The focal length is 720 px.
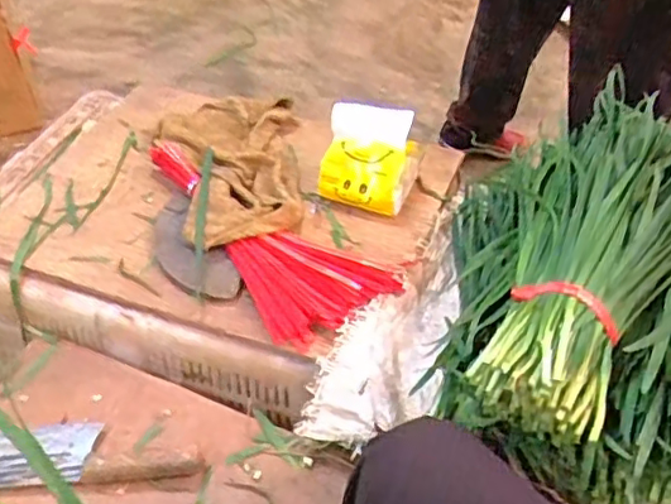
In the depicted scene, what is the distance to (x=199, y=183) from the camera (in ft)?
2.955

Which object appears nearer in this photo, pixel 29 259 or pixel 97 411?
pixel 97 411

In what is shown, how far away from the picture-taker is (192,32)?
1999mm

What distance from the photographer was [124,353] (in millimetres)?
835

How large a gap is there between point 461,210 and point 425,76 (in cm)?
101.4

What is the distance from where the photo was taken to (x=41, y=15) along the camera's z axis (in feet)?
6.904

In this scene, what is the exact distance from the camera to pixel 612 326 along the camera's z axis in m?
0.604

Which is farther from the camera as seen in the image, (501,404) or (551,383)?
(501,404)

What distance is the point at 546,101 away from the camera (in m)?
1.777

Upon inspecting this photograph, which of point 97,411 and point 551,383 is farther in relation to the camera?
point 97,411

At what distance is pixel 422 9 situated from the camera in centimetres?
234.8

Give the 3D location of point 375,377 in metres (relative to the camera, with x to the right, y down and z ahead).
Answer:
(0.041, 0.126, 0.723)

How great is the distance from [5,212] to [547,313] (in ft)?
2.270

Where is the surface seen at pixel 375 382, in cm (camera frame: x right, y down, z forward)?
(4.1, 13.1, 71.9)

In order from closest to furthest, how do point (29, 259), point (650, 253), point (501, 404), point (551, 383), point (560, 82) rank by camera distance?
point (551, 383) → point (501, 404) → point (650, 253) → point (29, 259) → point (560, 82)

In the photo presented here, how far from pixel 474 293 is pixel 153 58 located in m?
1.233

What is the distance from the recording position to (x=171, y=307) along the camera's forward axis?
2.603 feet

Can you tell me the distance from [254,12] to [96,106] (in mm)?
1033

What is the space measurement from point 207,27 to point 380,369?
148.5 centimetres

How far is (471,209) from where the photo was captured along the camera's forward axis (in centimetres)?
94.2

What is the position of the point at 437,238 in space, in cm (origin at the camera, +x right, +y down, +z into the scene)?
(12.6, -1.7, 88.2)

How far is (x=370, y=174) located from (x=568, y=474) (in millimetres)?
433

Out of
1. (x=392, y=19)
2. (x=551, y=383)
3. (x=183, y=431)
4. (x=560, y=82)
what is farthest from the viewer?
(x=392, y=19)
